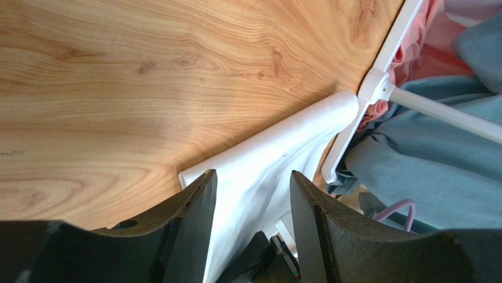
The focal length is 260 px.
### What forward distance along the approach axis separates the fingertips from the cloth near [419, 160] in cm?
17.1 cm

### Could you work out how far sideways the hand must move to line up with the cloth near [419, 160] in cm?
right 27.6 cm

